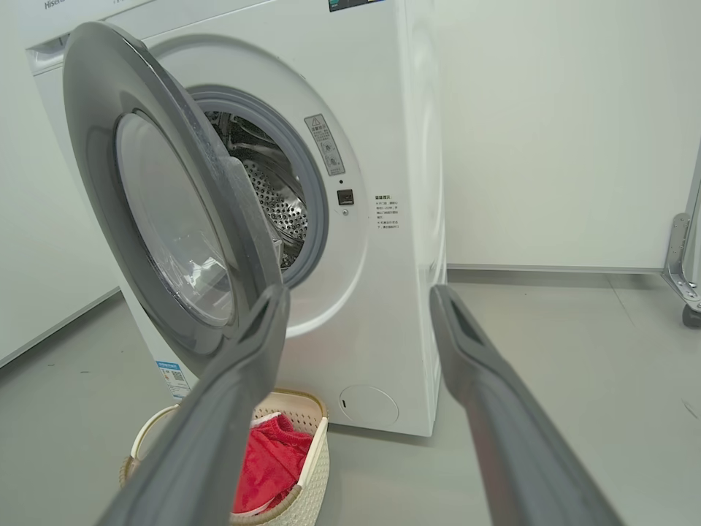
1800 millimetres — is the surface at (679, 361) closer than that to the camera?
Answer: Yes.
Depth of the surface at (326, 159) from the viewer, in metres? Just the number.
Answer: 0.492
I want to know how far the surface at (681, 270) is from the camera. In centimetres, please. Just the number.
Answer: 92.3
